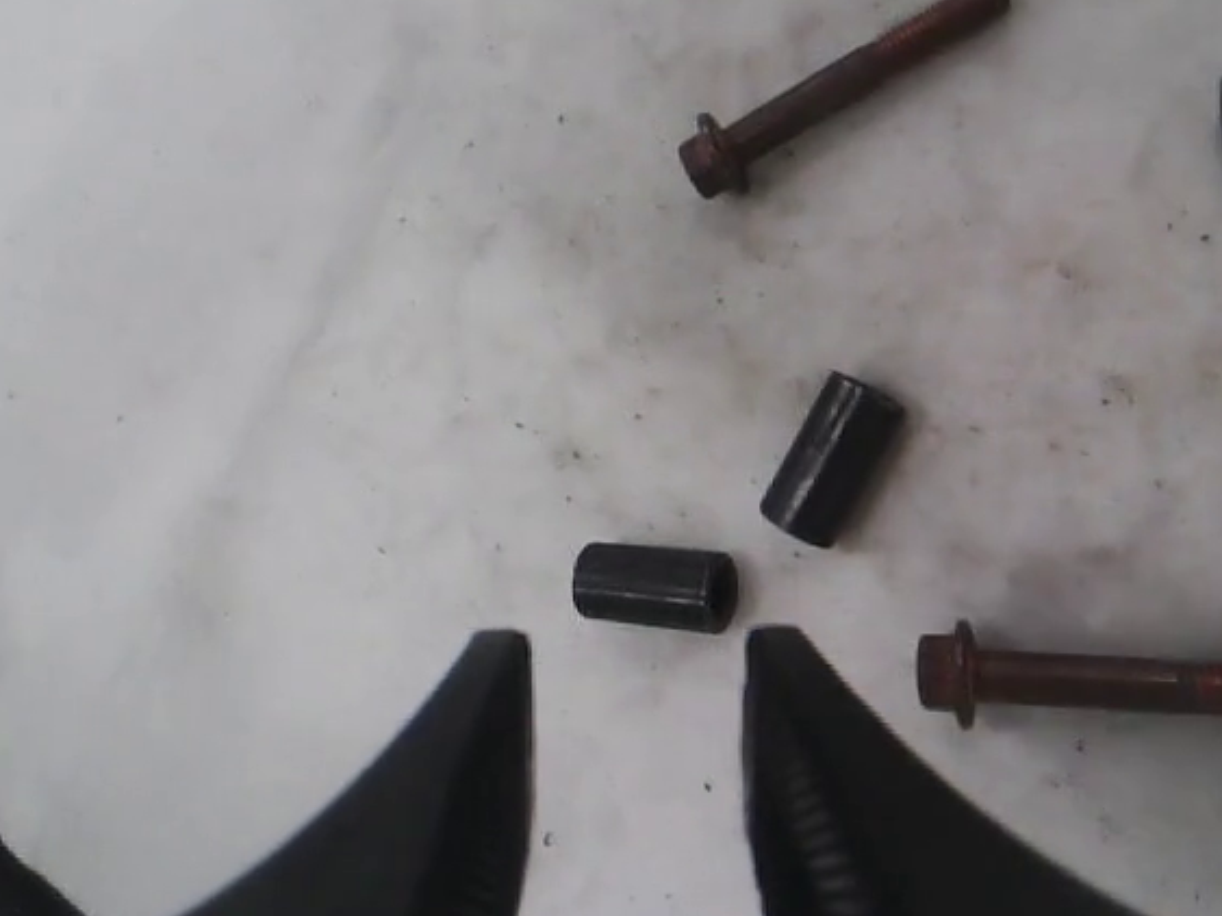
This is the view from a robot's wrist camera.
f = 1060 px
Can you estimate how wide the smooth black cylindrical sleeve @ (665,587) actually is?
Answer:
~1.7 centimetres
